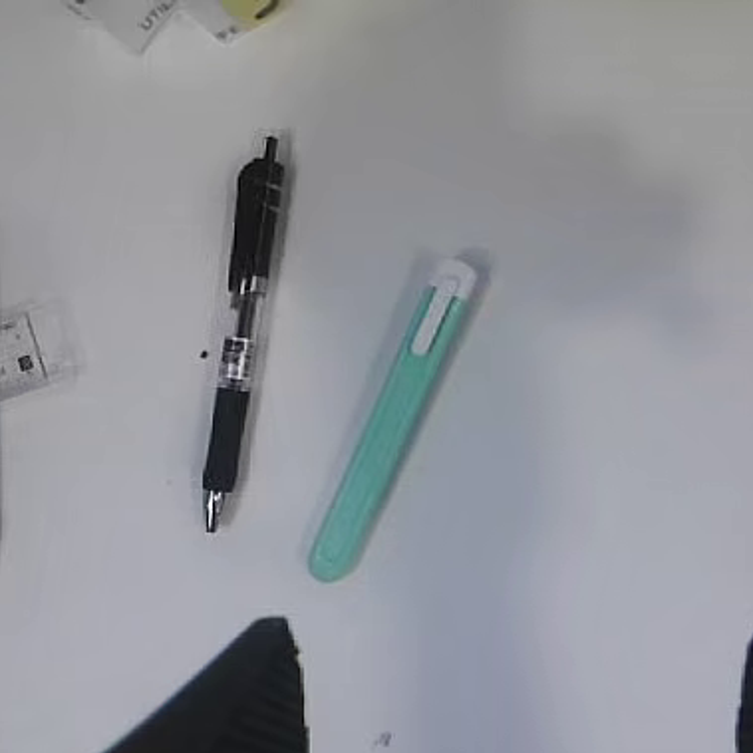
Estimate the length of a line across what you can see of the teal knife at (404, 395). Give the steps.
Actual size ≈ 12.7 cm
Edge pixels: (324, 581), (463, 263)
Apparent size = √((463 − 324)² + (581 − 263)²) = 347 px
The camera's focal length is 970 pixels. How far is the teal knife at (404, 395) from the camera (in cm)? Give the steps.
Distance = focal length × actual size / apparent size = 970 × 12.7 / 347 = 35.5 cm
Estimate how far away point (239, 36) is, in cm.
36.6
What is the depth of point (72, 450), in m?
0.376
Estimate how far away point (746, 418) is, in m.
0.350
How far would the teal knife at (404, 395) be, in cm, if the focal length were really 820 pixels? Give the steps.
Distance = focal length × actual size / apparent size = 820 × 12.7 / 347 = 30.0 cm
